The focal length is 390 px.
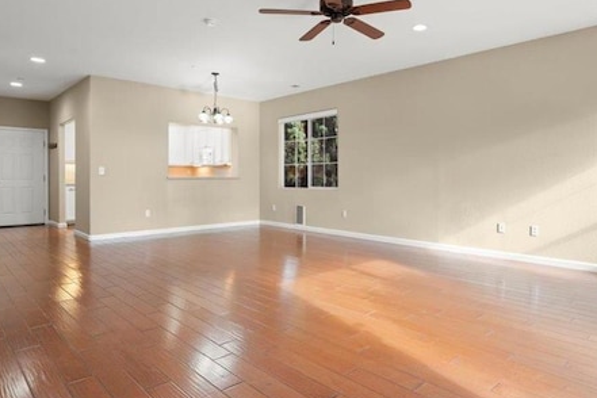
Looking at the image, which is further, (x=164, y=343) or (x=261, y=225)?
(x=261, y=225)

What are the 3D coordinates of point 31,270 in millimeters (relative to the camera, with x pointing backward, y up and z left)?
(-4984, -789, 2987)

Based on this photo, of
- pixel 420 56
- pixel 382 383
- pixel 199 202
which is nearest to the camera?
pixel 382 383

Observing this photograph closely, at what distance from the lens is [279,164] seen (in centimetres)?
846

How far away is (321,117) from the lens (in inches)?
293

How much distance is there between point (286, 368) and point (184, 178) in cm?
619

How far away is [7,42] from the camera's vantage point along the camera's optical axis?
210 inches

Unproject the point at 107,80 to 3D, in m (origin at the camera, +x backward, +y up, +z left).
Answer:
(-7.03, 2.03, 3.18)

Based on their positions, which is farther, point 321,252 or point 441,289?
point 321,252

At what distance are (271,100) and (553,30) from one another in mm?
5720

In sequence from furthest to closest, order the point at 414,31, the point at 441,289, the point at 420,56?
the point at 420,56
the point at 414,31
the point at 441,289

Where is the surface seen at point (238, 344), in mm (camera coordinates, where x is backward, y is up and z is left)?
(-2625, -920, 358)

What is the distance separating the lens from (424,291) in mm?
3593

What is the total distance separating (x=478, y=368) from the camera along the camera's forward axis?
213 cm

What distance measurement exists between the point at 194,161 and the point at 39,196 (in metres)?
3.58

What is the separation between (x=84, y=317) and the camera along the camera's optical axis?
326cm

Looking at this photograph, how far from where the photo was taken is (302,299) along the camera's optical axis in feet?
11.4

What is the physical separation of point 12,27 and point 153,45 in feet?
4.65

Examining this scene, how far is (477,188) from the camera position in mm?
4967

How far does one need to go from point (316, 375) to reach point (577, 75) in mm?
4250

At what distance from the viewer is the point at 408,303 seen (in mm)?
3269

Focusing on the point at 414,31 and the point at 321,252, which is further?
the point at 321,252

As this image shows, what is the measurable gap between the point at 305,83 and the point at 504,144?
372cm
